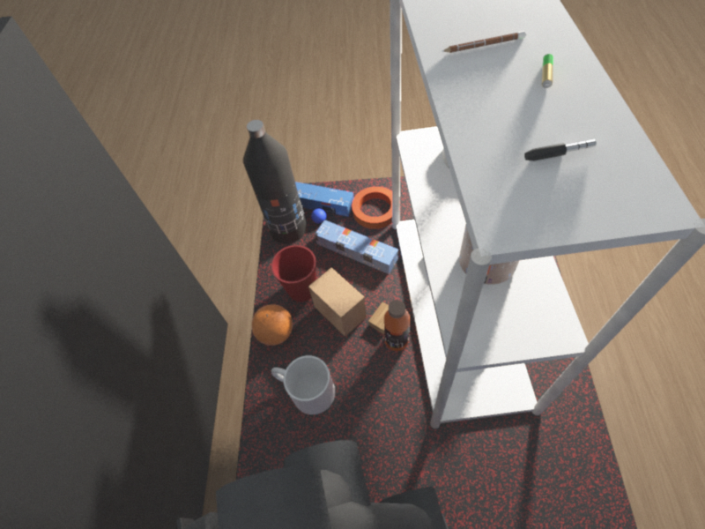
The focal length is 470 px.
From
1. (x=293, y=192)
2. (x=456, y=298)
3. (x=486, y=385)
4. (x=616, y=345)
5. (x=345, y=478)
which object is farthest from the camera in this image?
(x=616, y=345)

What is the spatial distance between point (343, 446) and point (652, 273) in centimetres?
35.0

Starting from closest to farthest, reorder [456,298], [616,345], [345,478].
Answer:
[345,478] → [456,298] → [616,345]

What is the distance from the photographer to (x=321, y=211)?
109.1 centimetres

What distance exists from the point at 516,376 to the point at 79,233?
91.8 cm

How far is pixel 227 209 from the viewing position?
2210 mm

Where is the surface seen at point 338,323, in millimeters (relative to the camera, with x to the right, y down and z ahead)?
(-27, 114, 920)

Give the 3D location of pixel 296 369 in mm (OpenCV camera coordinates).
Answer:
(-103, 194, 867)

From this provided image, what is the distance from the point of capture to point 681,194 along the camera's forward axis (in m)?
0.403

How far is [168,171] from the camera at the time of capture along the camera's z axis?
93.52 inches

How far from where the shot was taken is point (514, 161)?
0.437 meters

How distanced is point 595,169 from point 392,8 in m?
0.391

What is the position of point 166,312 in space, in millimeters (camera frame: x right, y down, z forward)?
(-534, 138, 1351)

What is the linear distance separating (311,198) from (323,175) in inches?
47.39

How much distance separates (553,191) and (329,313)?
584 millimetres

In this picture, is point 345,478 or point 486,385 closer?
point 345,478

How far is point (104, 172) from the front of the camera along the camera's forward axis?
1082 mm

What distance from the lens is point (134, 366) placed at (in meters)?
1.163

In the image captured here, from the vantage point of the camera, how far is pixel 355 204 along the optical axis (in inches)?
43.45

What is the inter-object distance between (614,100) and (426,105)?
2131mm

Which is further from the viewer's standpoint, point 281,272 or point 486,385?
point 281,272

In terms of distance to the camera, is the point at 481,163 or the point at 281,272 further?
the point at 281,272

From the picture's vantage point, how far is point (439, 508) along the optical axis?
651 millimetres
